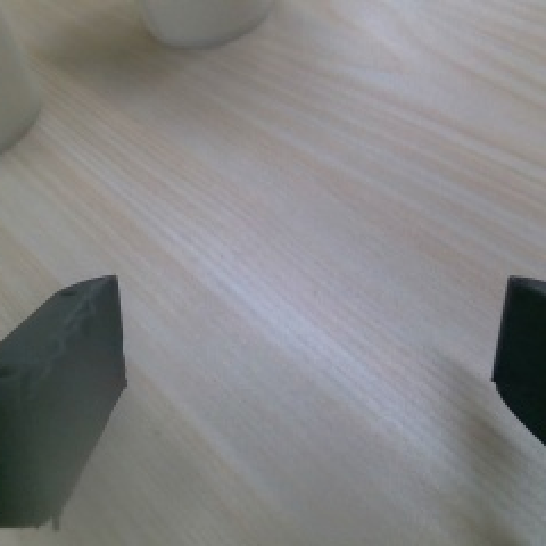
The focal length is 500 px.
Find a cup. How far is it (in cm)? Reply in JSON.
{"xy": [189, 23], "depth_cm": 18.2}
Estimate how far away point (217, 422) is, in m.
0.12
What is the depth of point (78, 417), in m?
0.08
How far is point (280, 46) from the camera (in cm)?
18.8
